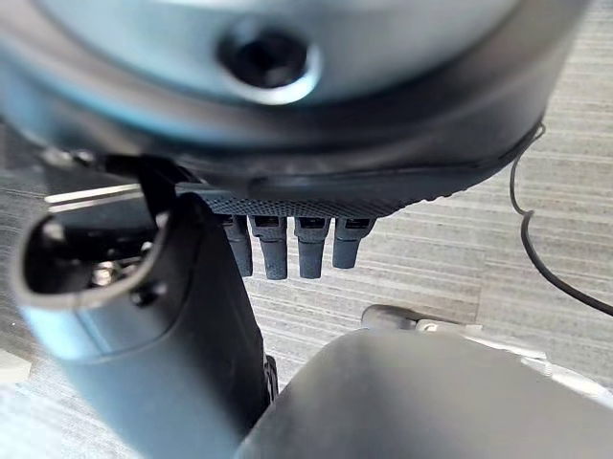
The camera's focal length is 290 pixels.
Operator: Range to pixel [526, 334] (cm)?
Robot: It's roughly 55.6cm from the lens.
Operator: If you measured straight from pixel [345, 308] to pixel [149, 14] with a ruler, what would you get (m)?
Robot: Looks like 0.639m.
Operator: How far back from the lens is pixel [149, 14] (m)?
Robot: Somewhere near 0.036m.
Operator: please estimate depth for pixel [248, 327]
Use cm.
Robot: The depth is 6.4cm.
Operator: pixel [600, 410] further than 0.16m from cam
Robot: No
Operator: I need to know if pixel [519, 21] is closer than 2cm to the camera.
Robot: No
